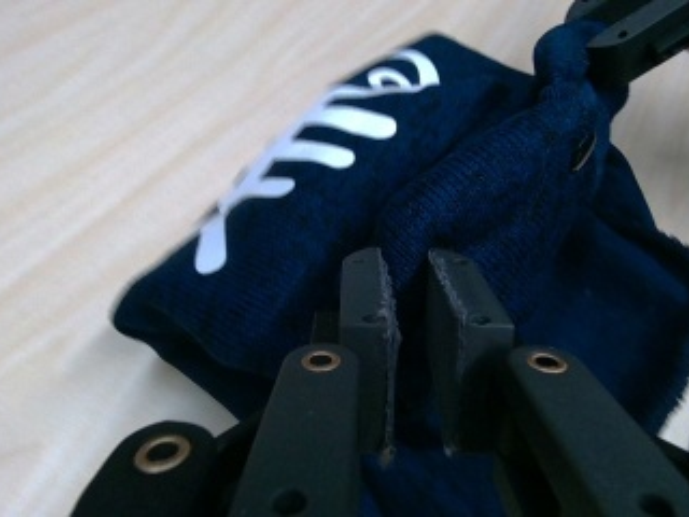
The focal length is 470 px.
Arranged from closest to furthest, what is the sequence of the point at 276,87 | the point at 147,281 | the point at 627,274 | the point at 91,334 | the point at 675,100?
the point at 147,281
the point at 91,334
the point at 627,274
the point at 276,87
the point at 675,100

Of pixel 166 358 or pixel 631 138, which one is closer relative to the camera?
pixel 166 358

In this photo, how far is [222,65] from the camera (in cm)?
26.1

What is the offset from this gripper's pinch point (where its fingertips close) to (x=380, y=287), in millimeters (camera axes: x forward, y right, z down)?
(-27, -8, -2)

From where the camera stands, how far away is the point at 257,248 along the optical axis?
0.399 ft

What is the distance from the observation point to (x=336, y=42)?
28.4 centimetres

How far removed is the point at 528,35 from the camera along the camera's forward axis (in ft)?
1.03

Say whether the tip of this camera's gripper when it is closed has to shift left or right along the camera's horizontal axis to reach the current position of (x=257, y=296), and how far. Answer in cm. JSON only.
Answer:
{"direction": "left", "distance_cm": 3.5}

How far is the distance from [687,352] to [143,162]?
0.25 metres

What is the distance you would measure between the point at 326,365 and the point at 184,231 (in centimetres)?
15.0

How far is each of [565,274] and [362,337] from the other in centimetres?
16.1

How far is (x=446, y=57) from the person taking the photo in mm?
221

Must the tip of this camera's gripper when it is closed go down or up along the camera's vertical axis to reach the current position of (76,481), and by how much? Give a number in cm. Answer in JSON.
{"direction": "down", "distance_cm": 6.4}

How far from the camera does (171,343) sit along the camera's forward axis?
5.98 inches

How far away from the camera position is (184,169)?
22.1 centimetres

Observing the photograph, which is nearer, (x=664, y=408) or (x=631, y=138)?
(x=664, y=408)

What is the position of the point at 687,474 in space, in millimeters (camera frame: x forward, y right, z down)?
(55, 42, 26)

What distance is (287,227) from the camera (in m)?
0.12

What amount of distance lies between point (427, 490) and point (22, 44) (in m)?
0.29

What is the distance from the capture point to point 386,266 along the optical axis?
0.320 ft

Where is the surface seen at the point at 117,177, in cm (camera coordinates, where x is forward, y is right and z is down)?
(21.4, -10.2, -3.6)

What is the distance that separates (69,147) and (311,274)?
0.17m

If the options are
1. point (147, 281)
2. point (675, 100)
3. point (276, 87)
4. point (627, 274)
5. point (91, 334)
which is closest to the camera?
point (147, 281)

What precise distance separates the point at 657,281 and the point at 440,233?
0.496 feet

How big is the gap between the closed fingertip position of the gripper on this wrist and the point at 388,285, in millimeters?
21

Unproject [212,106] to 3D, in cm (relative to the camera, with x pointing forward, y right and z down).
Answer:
(24.4, -6.8, -7.9)

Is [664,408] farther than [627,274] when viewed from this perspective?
No
